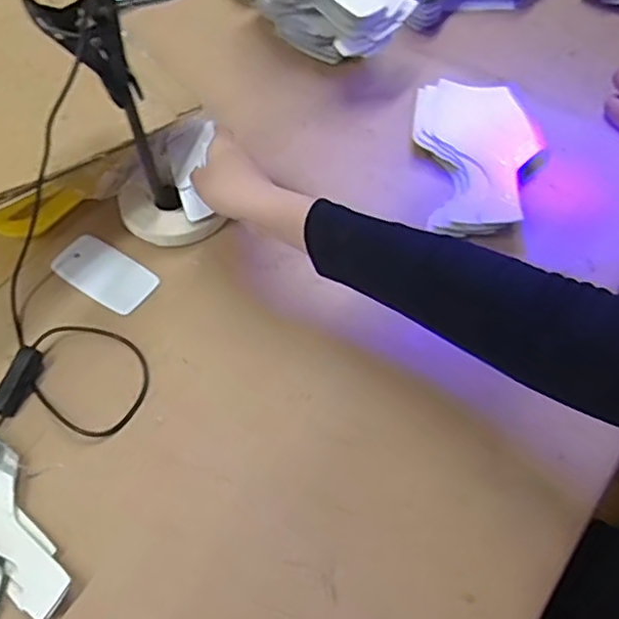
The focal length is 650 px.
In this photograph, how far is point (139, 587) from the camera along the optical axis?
1.496 ft

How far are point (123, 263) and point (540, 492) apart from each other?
0.41 meters

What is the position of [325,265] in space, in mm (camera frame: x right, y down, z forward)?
(13, -34, 505)

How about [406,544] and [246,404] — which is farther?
[246,404]

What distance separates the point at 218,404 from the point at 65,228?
0.804 feet

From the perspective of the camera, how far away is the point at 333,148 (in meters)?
0.64

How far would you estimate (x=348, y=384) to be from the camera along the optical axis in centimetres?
54.4

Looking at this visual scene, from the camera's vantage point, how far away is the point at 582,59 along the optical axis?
2.225 feet

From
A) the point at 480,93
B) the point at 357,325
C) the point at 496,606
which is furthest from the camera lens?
the point at 480,93

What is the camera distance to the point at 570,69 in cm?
67.0

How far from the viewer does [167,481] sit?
0.50m

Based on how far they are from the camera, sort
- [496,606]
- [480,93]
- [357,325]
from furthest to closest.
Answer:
1. [480,93]
2. [357,325]
3. [496,606]

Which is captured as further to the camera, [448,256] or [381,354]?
[381,354]

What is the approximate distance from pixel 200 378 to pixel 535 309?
0.895ft

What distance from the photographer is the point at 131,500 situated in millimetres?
491

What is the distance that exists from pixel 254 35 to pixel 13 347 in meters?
0.43

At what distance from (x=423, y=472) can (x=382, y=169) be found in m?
0.28

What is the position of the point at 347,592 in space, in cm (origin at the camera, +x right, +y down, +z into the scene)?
(2.6, 19.8, 45.2)

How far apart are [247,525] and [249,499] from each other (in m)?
0.02

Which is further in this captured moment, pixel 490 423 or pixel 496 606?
pixel 490 423

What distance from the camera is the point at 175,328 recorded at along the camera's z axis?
1.860 ft

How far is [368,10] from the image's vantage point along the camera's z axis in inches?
24.18

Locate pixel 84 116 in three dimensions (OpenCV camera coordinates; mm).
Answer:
(-196, -168, 558)
